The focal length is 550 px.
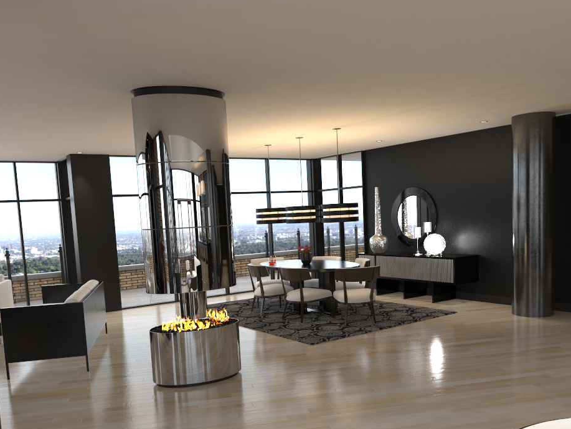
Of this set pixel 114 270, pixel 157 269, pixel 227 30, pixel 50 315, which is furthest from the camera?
pixel 114 270

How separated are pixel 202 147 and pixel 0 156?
5707 mm

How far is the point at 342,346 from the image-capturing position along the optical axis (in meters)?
6.30

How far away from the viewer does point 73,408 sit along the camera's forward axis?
4.56 meters

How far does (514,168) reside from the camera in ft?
25.0

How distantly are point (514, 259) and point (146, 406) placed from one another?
5.46 meters

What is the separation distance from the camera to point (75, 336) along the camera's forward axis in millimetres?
5707

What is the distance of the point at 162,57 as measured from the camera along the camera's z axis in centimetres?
413

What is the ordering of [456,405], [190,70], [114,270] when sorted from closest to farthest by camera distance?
[456,405] < [190,70] < [114,270]

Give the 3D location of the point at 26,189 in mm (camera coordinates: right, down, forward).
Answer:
(-4719, -449, 10134)

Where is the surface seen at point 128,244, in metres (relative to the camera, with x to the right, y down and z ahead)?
(-2.84, 0.54, 9.95)

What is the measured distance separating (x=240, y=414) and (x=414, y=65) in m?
3.19

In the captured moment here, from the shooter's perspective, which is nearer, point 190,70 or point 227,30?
point 227,30

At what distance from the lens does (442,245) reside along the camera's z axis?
896 cm

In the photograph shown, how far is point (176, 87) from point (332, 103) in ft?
6.14

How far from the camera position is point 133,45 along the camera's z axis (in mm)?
3829

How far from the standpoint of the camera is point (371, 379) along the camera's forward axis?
196 inches

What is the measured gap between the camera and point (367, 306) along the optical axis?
8785mm

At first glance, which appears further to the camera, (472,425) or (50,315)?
(50,315)

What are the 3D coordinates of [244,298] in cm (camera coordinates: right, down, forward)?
(-79, 160, 1043)

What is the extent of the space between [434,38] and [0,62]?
308 centimetres

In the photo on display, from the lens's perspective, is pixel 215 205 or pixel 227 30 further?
pixel 215 205

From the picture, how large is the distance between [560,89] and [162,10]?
179 inches
